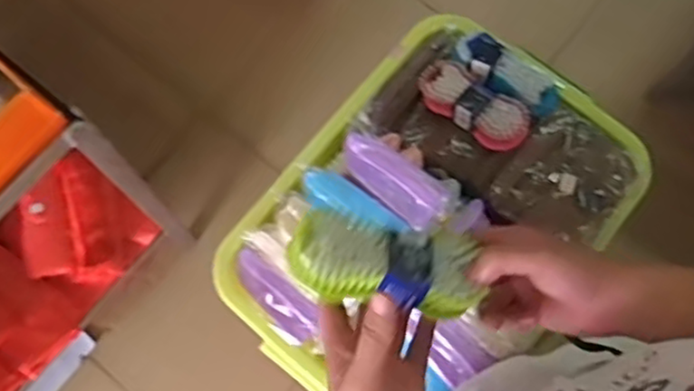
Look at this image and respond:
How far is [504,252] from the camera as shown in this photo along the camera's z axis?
505mm

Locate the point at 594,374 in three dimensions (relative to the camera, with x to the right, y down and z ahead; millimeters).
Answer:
(174, 125, 472)

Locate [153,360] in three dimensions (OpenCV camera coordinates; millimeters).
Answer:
(-452, 387, 1572)

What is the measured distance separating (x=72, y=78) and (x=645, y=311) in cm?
168.0

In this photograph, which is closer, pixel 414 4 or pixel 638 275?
pixel 638 275

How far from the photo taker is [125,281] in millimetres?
1576

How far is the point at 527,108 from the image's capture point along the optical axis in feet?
2.726

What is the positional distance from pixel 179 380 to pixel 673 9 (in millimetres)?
1772

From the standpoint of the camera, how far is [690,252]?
1728mm

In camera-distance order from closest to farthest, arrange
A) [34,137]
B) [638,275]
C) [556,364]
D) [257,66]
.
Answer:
[638,275]
[556,364]
[34,137]
[257,66]

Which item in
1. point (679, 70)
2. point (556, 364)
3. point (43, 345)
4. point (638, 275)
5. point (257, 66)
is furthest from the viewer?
point (257, 66)

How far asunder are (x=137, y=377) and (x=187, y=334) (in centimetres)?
14.8

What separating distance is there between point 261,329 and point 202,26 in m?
1.187

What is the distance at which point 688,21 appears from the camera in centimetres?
205.7

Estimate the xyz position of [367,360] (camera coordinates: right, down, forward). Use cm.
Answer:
(1.4, 11.4, 46.2)

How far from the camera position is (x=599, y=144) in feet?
2.817

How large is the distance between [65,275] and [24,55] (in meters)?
0.765

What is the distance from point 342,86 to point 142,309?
2.421 feet

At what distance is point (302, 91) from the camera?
170.7cm

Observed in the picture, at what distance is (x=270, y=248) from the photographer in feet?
2.705

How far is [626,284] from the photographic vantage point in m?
0.495

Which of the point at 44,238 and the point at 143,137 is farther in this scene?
the point at 143,137
